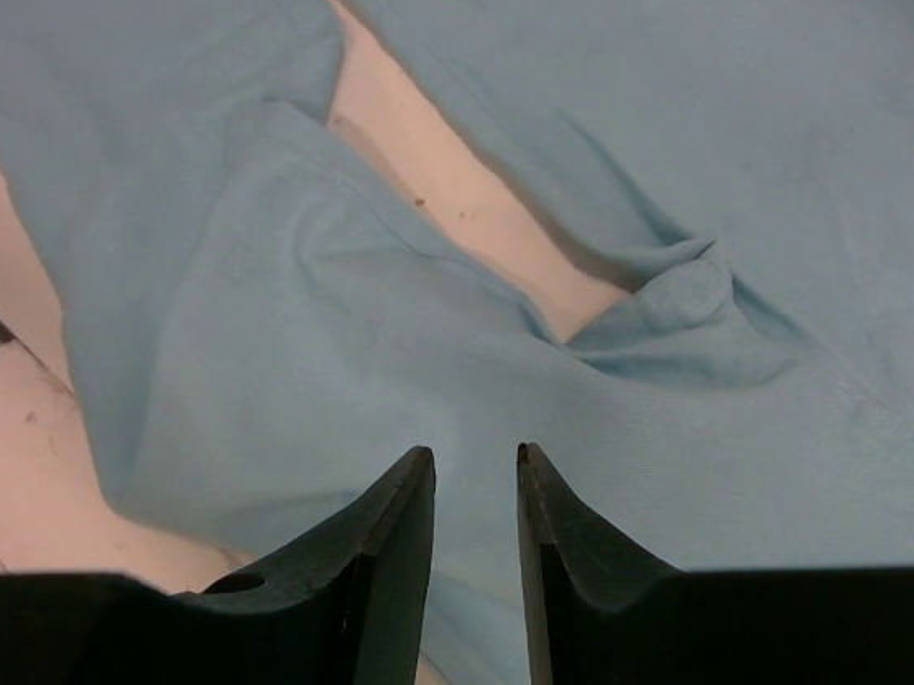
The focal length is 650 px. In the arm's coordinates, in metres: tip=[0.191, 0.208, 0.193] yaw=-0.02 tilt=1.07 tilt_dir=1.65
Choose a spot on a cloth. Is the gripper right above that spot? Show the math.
Cloth: at (781, 151)
Where the gripper would land: (553, 478)
Offset right in the image ≈ 0.115 m
Offset up in the image ≈ 0.153 m
Image right, in the arm's axes = (cos(yaw), sin(yaw)) = (cos(-0.02), sin(-0.02)) = (1.000, -0.020)
Image up, in the arm's axes = (-sin(yaw), cos(yaw)) = (0.020, 1.000)
Move = offset right × image right + offset up × image up = 0.115 × (1.000, -0.020) + 0.153 × (0.020, 1.000) = (0.118, 0.151) m
New position = tip + move = (0.191, 0.208) + (0.118, 0.151) = (0.309, 0.359) m
Length of the move = √(0.118² + 0.151²) = 0.192 m
Lined up (within 0.02 m)? 0.192 ≥ 0.02, so no
